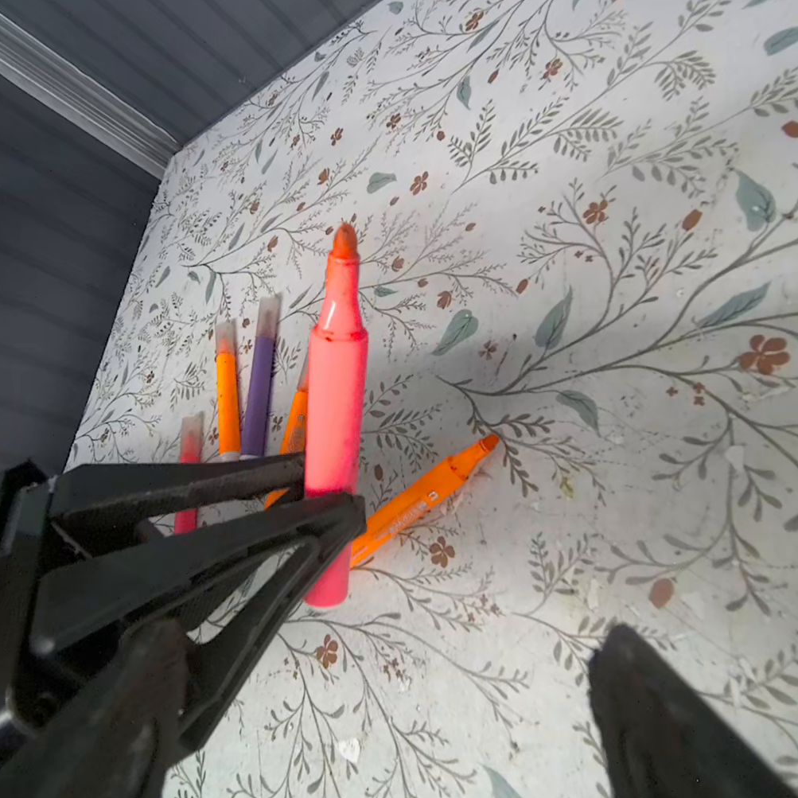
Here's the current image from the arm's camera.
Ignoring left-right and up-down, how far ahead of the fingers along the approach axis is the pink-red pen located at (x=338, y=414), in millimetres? 60 millimeters.
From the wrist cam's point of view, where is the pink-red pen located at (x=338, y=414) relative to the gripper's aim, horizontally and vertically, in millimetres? 12 millimeters to the left and 8 millimeters up.
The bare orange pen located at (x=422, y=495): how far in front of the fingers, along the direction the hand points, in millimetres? 151 millimeters.
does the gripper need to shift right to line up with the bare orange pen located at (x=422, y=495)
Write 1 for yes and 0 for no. 1
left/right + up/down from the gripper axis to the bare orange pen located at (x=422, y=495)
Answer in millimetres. 19 millimeters to the right and 98 millimeters down.
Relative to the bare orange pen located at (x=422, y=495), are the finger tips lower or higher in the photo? Lower.
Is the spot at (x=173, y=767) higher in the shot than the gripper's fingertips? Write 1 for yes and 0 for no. 0.
